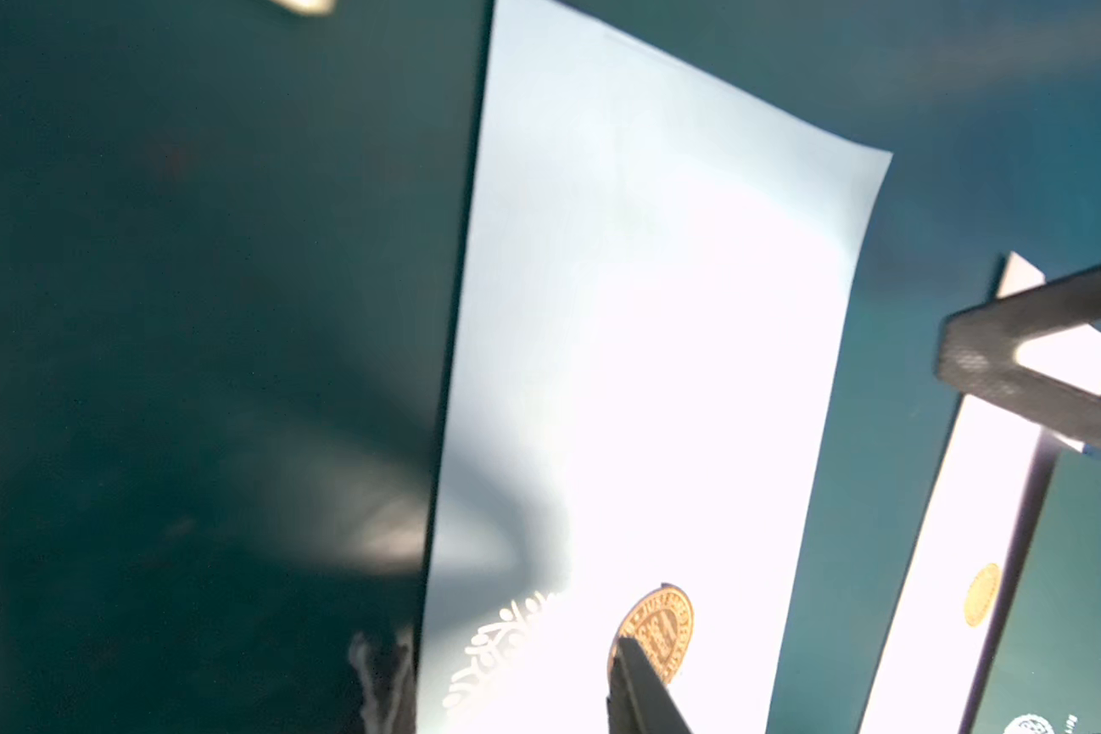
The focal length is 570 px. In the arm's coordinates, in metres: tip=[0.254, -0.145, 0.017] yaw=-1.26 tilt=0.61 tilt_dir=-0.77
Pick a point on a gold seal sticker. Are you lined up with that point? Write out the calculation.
Gold seal sticker: at (986, 585)
Going straight down, the gripper lands at: (489, 621)
Offset right in the image ~ 0.221 m
Offset up in the image ~ -0.069 m, after correcting for the viewing angle (in raw pixels, the point is above the landing spot)
Image right, in the arm's axes = (cos(yaw), sin(yaw)) = (cos(-1.26), sin(-1.26)) = (0.306, -0.952)
Image up, in the arm's axes = (-sin(yaw), cos(yaw)) = (0.952, 0.306)
Move = offset right * image right + offset up * image up = 0.221 * (0.306, -0.952) + (-0.069) * (0.952, 0.306) = (0.002, -0.232) m
Target = tip + move = (0.254, -0.145) + (0.002, -0.232) = (0.256, -0.377) m
Length of the move = sqrt(0.002**2 + (-0.232)**2) = 0.232 m
Lined up (within 0.02 m)? 0.232 >= 0.02, so no
